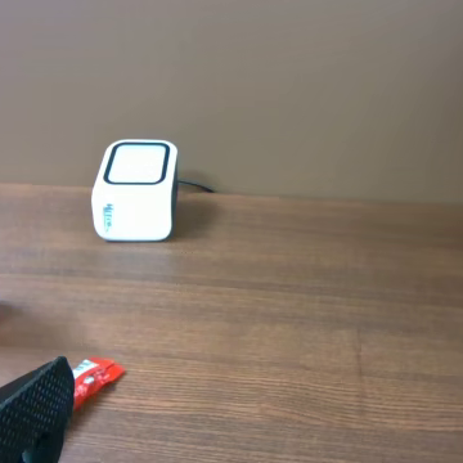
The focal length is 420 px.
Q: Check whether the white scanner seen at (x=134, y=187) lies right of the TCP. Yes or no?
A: no
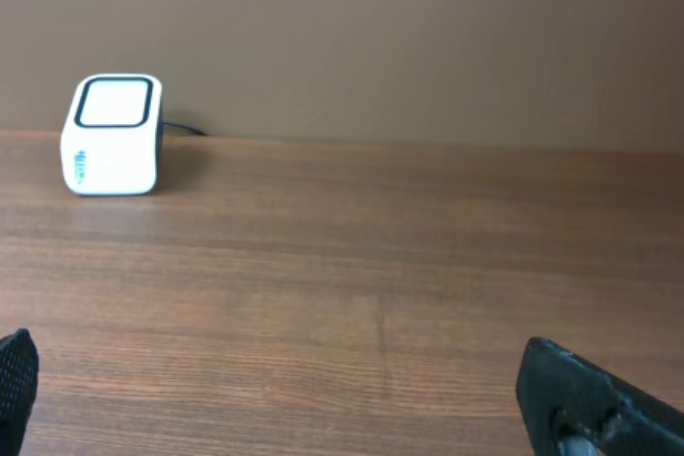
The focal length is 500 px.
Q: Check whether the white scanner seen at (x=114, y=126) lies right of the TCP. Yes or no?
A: no
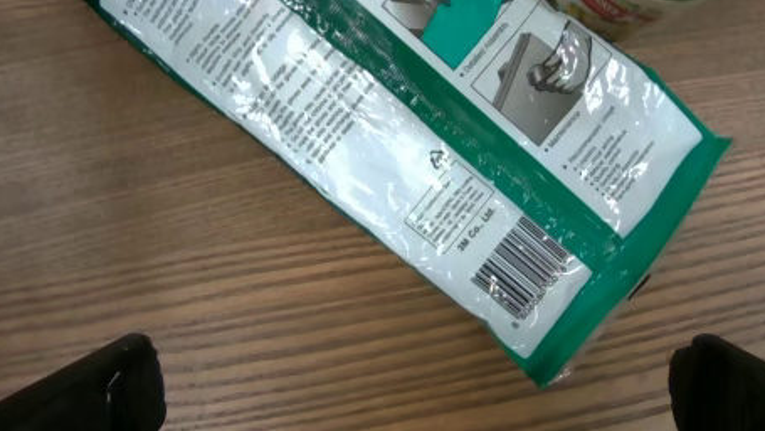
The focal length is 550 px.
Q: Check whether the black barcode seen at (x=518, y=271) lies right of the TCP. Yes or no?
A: yes
